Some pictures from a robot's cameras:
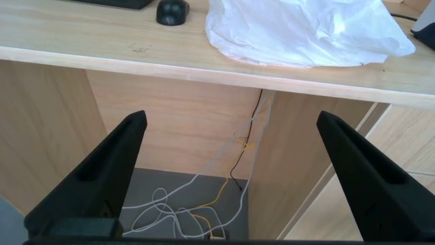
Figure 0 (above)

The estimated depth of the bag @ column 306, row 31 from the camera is 258 mm.
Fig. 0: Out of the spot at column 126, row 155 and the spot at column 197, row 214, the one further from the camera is the spot at column 197, row 214.
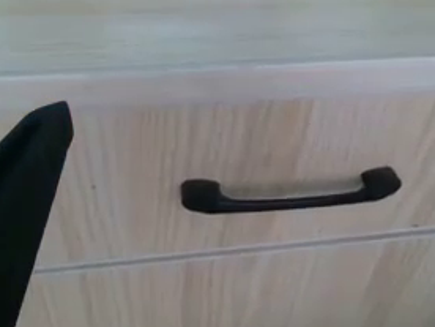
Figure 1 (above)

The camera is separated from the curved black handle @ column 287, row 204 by 283 mm.
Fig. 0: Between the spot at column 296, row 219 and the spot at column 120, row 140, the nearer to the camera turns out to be the spot at column 120, row 140.
